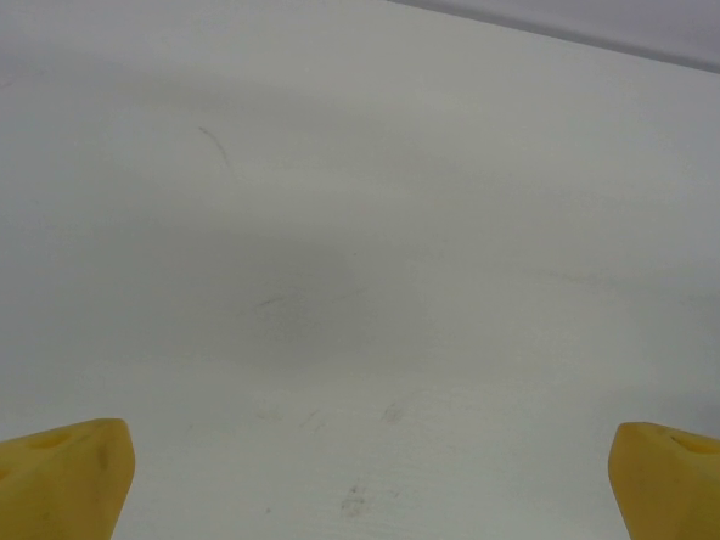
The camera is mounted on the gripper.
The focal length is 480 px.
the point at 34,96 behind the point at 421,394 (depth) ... 2 inches
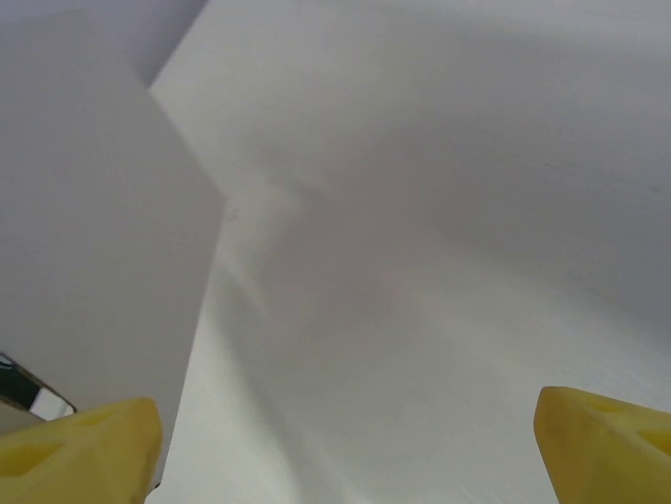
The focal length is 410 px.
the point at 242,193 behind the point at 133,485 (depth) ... 12 inches
